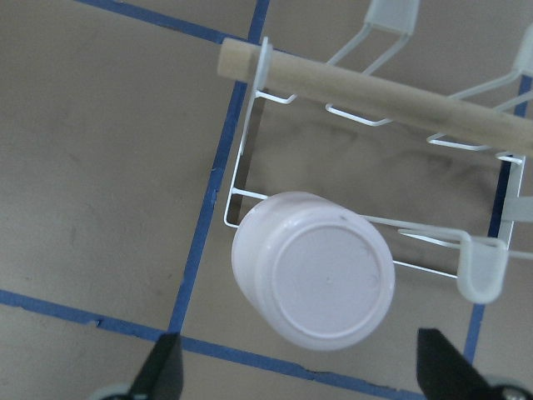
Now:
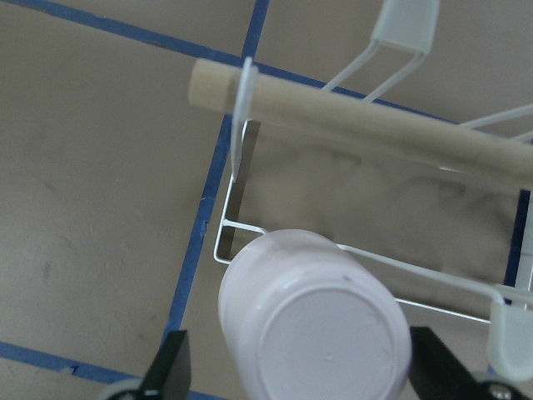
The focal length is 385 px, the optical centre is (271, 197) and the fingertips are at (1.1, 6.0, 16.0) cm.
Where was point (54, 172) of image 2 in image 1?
[78, 145]
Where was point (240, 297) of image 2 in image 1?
[254, 239]
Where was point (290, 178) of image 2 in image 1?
[292, 151]
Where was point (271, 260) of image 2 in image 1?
[280, 210]
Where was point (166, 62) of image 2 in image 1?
[179, 43]
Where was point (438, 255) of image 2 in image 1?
[426, 221]
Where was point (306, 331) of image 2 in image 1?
[310, 259]
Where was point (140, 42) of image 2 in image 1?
[154, 25]
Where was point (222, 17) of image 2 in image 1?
[230, 2]
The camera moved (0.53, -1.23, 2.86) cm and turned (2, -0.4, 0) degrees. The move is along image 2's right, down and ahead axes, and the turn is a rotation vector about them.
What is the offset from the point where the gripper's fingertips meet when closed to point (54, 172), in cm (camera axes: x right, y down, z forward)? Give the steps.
In image 1: (78, 145)
Lens distortion: small
Without the rotation = (78, 145) rotated by (-2, 0.4, 0) degrees = (82, 159)
Parallax in x = 82 - 54 = 28 px
Pixels from centre = 82 - 271 = -189 px
Depth = (focal length * move right - pixels from centre * move ahead) / parallax = (385 * 0.53 - (-189) * 2.86) / 28 = (204.05 - (-540.54)) / 28 = 744.59 / 28 = 26.6 cm
Right of the camera = (x - centre x) * depth / focal length = (54 - 271) * 26.6 / 385 = -15.0 cm
Down from the camera = (y - centre y) * depth / focal length = (172 - 197) * 26.6 / 385 = -1.7 cm
From the fingertips = (right, down, depth) - fingertips = (-15.0, -1.7, 26.6) - (1.1, 6.0, 16.0) = (-16.1, -7.7, 10.6) cm
Between the fingers? no
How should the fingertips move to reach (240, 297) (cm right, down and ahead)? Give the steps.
In image 1: (254, 239)
Lens distortion: small
Without the rotation = (254, 239) rotated by (-2, 0.4, 0) degrees = (257, 253)
Parallax in y = 253 - 297 = -44 px
Pixels from centre = 253 - 197 = 56 px
Depth = (focal length * move down - pixels from centre * move ahead) / parallax = (385 * (-1.23) - 56 * 2.86) / (-44) = (-473.55 - 160.16) / (-44) = -633.71 / (-44) = 14.4 cm
Right of the camera = (x - centre x) * depth / focal length = (240 - 271) * 14.4 / 385 = -1.2 cm
Down from the camera = (y - centre y) * depth / focal length = (297 - 197) * 14.4 / 385 = 3.7 cm
From the fingertips = (right, down, depth) - fingertips = (-1.2, 3.7, 14.4) - (1.1, 6.0, 16.0) = (-2.3, -2.3, -1.6) cm
Between the fingers? no
